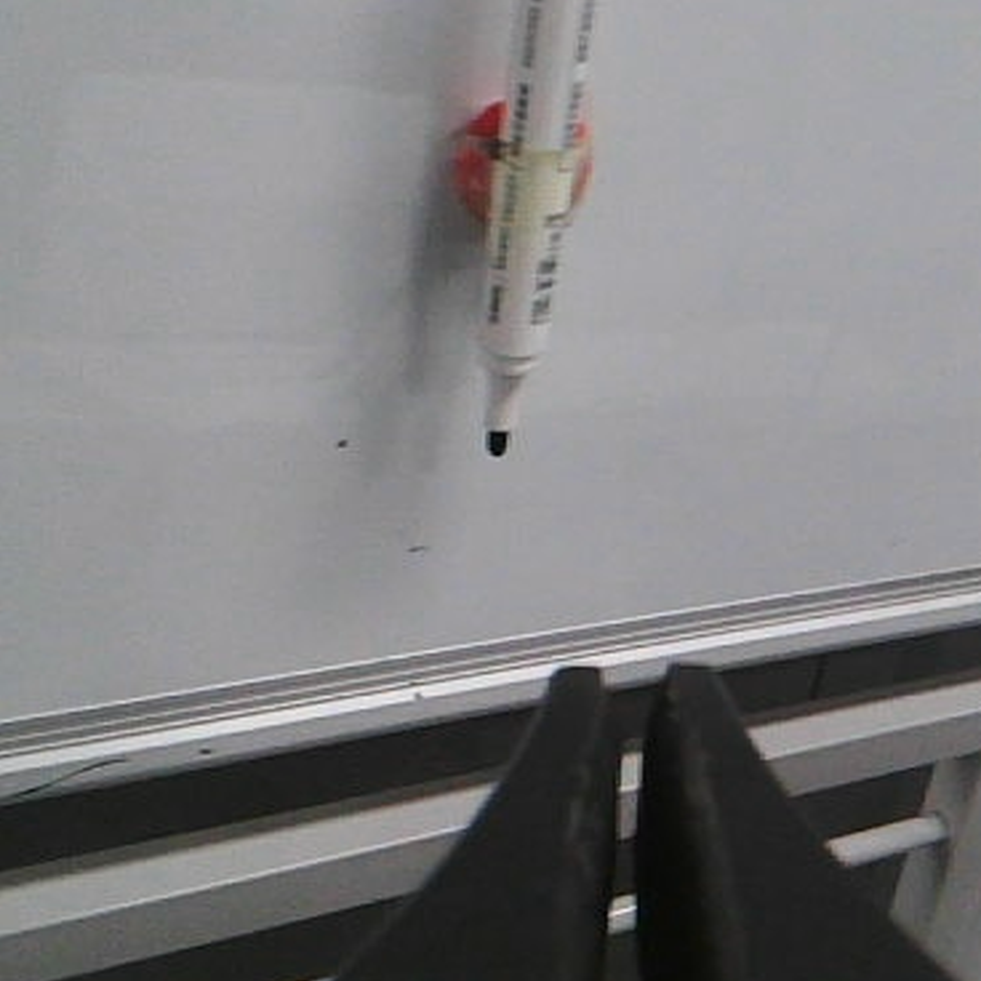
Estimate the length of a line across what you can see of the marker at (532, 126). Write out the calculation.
Real size ≈ 1.4 cm
Opposite edges: (503, 123), (577, 132)
Size in pixels = √((577 − 503)² + (132 − 123)²) = 75 px
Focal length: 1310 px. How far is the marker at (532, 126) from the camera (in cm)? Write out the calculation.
Distance = focal length × real size ÷ size in pixels = 1310 × 1.4 ÷ 75 = 24.5 cm
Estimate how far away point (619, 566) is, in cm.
33.5
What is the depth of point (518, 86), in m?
0.244
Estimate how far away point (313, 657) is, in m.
0.305
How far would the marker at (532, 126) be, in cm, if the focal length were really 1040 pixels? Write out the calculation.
Distance = focal length × real size ÷ size in pixels = 1040 × 1.4 ÷ 75 = 19.4 cm
